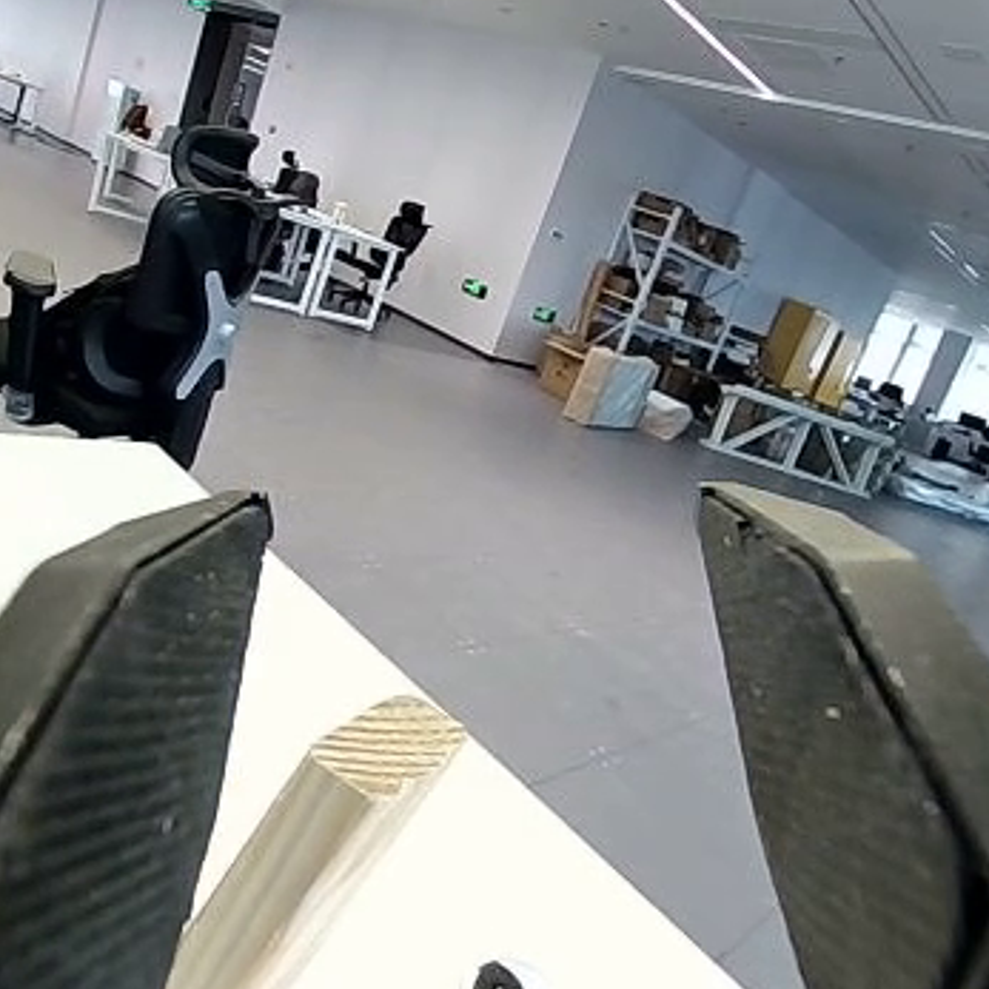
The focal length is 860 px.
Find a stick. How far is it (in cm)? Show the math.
Position in the image: (366, 776)
Edges: (229, 870), (322, 936)
Span in pixels = sqrt((322 - 229)^2 + (936 - 870)^2) = 114 px
Actual span: about 2.2 cm
Distance from the camera = focal length * actual span / span in pixels = 860 * 2.2 / 114 = 16.6 cm
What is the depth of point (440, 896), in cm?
46.8
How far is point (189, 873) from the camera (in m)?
0.09
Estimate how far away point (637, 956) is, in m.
0.48
